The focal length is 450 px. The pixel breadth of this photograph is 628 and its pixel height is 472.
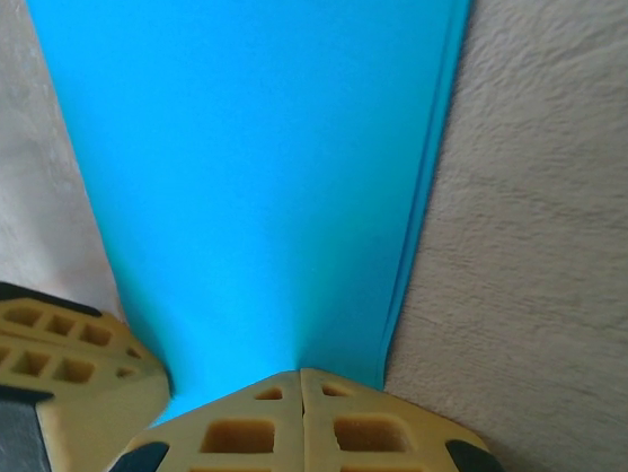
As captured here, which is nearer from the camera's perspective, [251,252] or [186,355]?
[251,252]

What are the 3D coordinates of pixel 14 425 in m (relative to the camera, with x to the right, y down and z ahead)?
(-0.078, 0.049, 0.114)

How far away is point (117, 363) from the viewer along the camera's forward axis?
14.0 cm

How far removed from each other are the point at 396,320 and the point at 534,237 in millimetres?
26

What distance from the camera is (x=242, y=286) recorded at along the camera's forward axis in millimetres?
94

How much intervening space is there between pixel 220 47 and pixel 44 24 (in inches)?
2.65

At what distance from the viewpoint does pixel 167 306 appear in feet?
0.414

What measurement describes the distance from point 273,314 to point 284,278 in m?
0.011

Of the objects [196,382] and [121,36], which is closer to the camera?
[121,36]

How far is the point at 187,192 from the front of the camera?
93 millimetres

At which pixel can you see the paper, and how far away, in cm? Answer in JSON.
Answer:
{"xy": [254, 154], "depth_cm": 7.4}

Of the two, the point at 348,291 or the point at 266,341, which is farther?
the point at 266,341

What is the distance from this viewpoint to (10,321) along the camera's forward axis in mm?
144

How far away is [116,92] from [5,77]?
77 mm

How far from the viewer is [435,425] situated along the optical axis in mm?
69

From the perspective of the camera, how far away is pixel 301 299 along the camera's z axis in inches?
3.22

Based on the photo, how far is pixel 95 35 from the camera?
0.305 ft

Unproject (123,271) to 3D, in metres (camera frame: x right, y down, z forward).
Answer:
(-0.060, 0.011, 0.139)
